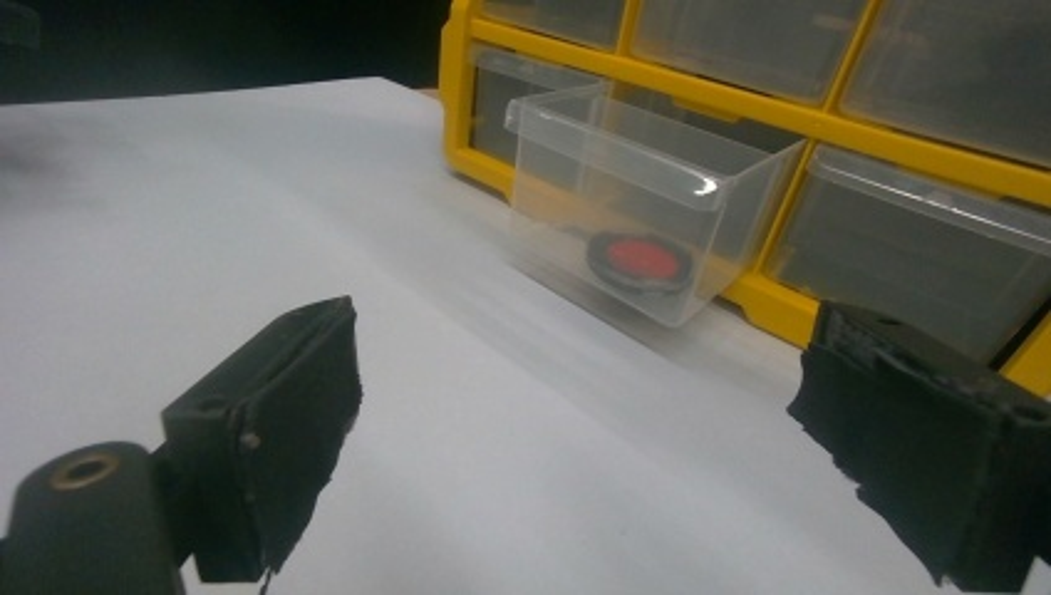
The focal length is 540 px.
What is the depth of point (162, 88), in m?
0.533
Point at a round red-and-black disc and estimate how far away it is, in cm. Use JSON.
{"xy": [635, 261], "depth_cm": 26.4}
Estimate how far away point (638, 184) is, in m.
0.231
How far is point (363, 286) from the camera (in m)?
0.299
